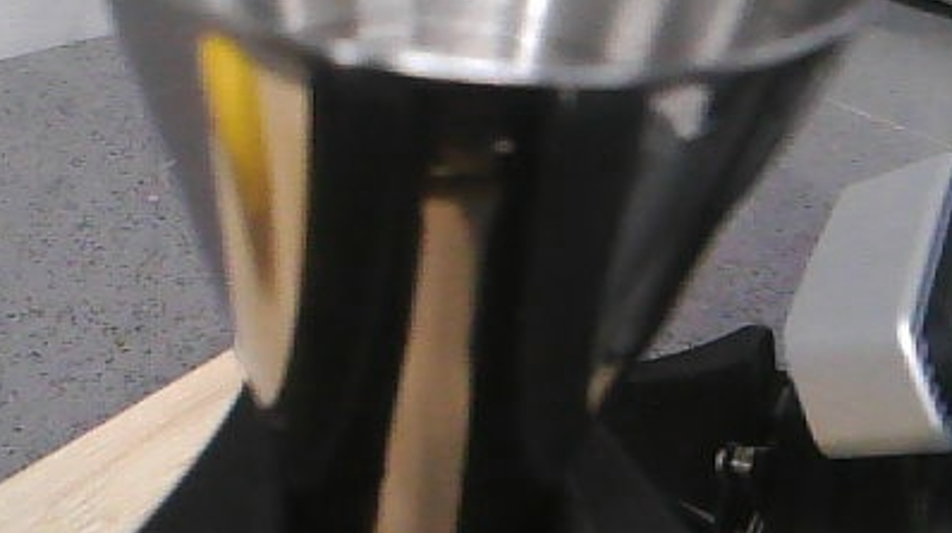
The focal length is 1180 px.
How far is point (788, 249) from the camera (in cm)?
55.1
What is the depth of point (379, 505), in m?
0.078
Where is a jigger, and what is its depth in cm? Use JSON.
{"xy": [472, 44], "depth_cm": 10.7}
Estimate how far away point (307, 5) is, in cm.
10.3
